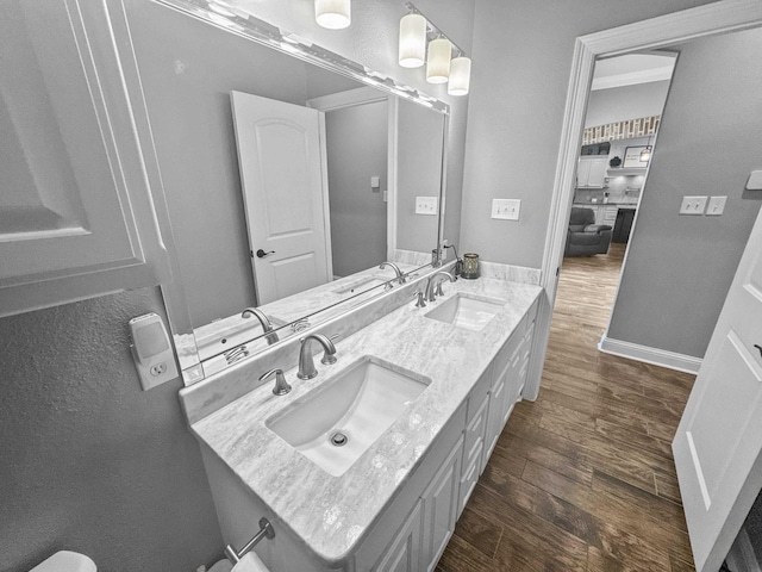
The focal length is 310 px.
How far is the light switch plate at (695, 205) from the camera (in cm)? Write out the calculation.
Edges: (680, 205), (706, 205)
True size ≈ 18.1 cm
Apparent size = 706 - 680 = 26 px
Depth = focal length * true size / apparent size = 310 * 18.1 / 26 = 215.8 cm
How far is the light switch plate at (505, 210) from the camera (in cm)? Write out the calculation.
Edges: (491, 209), (520, 209)
True size ≈ 17.7 cm
Apparent size = 520 - 491 = 29 px
Depth = focal length * true size / apparent size = 310 * 17.7 / 29 = 189.2 cm
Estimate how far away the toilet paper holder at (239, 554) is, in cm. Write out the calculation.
Edges: (228, 559), (271, 524)
True size ≈ 11.7 cm
Apparent size = sqrt((271 - 228)^2 + (559 - 524)^2) = 55 px
Depth = focal length * true size / apparent size = 310 * 11.7 / 55 = 65.9 cm
